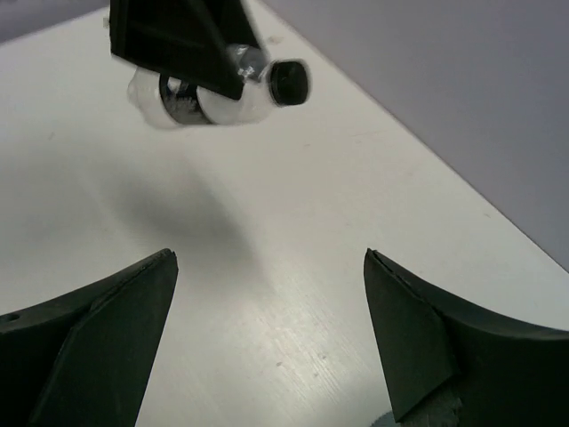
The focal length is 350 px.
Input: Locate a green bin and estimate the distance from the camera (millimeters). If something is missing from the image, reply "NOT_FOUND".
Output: NOT_FOUND
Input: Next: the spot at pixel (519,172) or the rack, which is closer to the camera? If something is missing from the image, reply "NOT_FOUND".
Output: NOT_FOUND
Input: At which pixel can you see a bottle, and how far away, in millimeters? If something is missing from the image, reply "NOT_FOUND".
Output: (204,93), 255 mm
